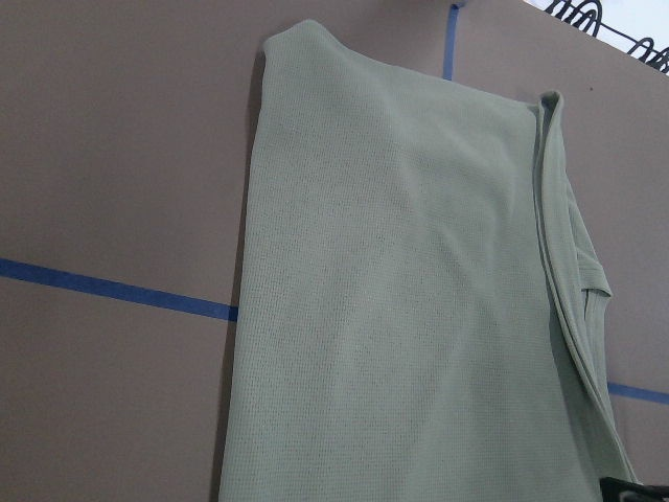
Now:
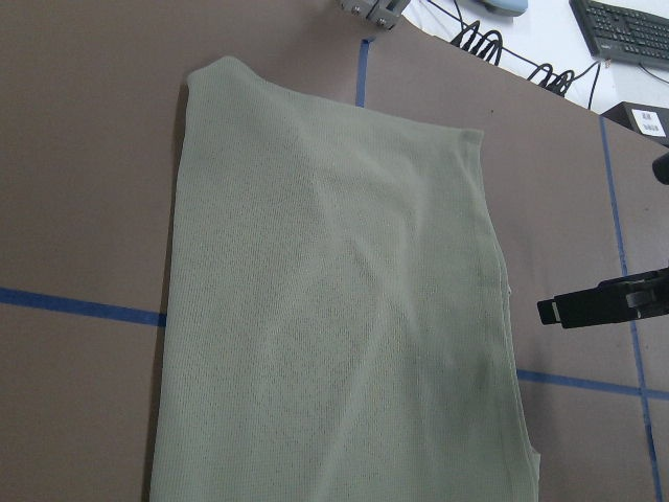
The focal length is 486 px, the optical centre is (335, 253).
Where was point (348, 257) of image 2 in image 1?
[433, 250]
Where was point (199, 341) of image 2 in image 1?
[273, 339]
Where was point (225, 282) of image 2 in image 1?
[301, 274]
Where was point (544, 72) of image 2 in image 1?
[643, 49]
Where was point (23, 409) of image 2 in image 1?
[86, 408]
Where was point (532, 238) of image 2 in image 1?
[633, 235]
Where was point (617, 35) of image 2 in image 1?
out of view
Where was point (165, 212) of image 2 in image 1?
[238, 194]
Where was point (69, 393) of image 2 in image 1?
[135, 393]
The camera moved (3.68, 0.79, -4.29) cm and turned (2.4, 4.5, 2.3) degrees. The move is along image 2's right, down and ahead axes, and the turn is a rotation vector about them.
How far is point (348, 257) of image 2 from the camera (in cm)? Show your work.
Same point in image 1: (433, 250)
Lens distortion: small
Without the rotation = (433, 250) rotated by (-2.4, -4.5, -2.3) degrees = (394, 267)
Parallax in x = 394 - 348 = 46 px
Pixels from centre = 394 - 335 = 59 px
Depth = (focal length * move right - pixels from centre * move ahead) / parallax = (486 * 3.68 - 59 * (-4.29)) / 46 = (1788.48 - (-253.11)) / 46 = 2041.59 / 46 = 44.4 cm
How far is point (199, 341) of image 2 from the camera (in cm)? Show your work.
Same point in image 1: (273, 339)
Lens distortion: small
Without the rotation = (273, 339) rotated by (-2.4, -4.5, -2.3) degrees = (237, 365)
Parallax in x = 237 - 199 = 38 px
Pixels from centre = 237 - 335 = -98 px
Depth = (focal length * move right - pixels from centre * move ahead) / parallax = (486 * 3.68 - (-98) * (-4.29)) / 38 = (1788.48 - 420.42) / 38 = 1368.06 / 38 = 36.0 cm
